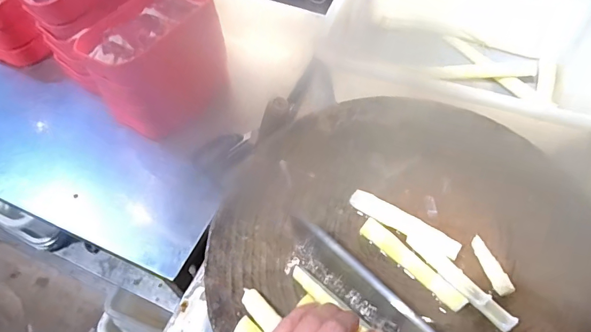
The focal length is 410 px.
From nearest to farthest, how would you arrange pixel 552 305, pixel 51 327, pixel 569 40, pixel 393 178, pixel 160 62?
pixel 552 305 → pixel 393 178 → pixel 160 62 → pixel 569 40 → pixel 51 327

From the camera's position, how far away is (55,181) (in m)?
0.606

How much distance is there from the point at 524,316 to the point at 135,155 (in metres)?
0.538

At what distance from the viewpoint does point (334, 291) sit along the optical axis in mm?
397

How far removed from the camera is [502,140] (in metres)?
0.483

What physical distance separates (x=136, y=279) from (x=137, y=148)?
0.359 meters

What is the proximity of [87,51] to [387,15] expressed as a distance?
0.499 meters

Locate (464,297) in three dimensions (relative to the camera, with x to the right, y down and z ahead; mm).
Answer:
(158, 124, 389)

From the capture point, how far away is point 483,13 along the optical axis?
0.716 metres

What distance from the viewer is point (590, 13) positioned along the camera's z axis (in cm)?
63.0

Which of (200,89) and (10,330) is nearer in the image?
(200,89)

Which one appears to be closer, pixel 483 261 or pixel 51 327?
pixel 483 261

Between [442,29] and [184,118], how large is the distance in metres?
0.483

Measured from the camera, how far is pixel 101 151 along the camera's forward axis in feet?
2.056

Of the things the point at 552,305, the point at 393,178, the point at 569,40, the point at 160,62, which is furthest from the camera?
the point at 569,40

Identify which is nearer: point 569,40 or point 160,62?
point 160,62

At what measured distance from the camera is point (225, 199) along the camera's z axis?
45.7 cm

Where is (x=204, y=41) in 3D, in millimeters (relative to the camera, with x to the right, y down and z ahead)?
(-130, -178, 593)

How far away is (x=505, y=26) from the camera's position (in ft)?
2.324

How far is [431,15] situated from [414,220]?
0.465m

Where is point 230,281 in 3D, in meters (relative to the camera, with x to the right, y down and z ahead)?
(-0.064, 0.114, 0.410)

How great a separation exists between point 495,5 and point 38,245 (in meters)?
0.992

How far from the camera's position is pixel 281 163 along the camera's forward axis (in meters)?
0.481
